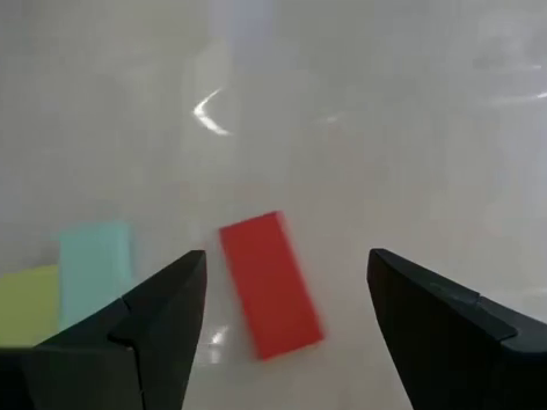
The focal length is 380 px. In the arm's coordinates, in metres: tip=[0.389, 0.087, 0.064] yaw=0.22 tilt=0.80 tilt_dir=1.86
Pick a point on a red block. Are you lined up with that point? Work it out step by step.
Red block: at (269, 282)
Spot straight below the gripper: (294, 304)
Gap right in the image ≈ -0.010 m
Gap up in the image ≈ 0.009 m
Image right, in the arm's axes = (cos(yaw), sin(yaw)) = (cos(0.22), sin(0.22)) = (0.976, 0.218)
Image up, in the arm's axes = (-sin(yaw), cos(yaw)) = (-0.218, 0.976)
Move = gap right × image right + gap up × image up = -0.010 × (0.976, 0.218) + 0.009 × (-0.218, 0.976) = (-0.012, 0.007) m
Goal = tip + move = (0.389, 0.087) + (-0.012, 0.007) = (0.377, 0.094) m
Length of the move = √((-0.012)² + 0.007²) = 0.014 m
Lined up (within 0.02 m)? 0.014 < 0.02, so yes
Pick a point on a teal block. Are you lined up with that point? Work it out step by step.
Teal block: at (96, 272)
Spot straight below the gripper: (294, 304)
Gap right in the image ≈ -0.085 m
Gap up in the image ≈ 0.012 m
Image right, in the arm's axes = (cos(yaw), sin(yaw)) = (cos(0.22), sin(0.22)) = (0.976, 0.218)
Image up, in the arm's axes = (-sin(yaw), cos(yaw)) = (-0.218, 0.976)
Move = gap right × image right + gap up × image up = -0.085 × (0.976, 0.218) + 0.012 × (-0.218, 0.976) = (-0.086, -0.007) m
Goal = tip + move = (0.389, 0.087) + (-0.086, -0.007) = (0.303, 0.080) m
Length of the move = √((-0.086)² + (-0.007)²) = 0.086 m
Lined up (within 0.02 m)? 0.086 ≥ 0.02, so no
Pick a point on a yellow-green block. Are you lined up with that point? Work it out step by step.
Yellow-green block: at (23, 304)
Spot straight below the gripper: (294, 304)
Gap right in the image ≈ -0.114 m
Gap up in the image ≈ -0.001 m
Image right, in the arm's axes = (cos(yaw), sin(yaw)) = (cos(0.22), sin(0.22)) = (0.976, 0.218)
Image up, in the arm's axes = (-sin(yaw), cos(yaw)) = (-0.218, 0.976)
Move = gap right × image right + gap up × image up = -0.114 × (0.976, 0.218) + (-0.001) × (-0.218, 0.976) = (-0.111, -0.026) m
Goal = tip + move = (0.389, 0.087) + (-0.111, -0.026) = (0.278, 0.061) m
Length of the move = √((-0.111)² + (-0.026)²) = 0.114 m
Lined up (within 0.02 m)? 0.114 ≥ 0.02, so no
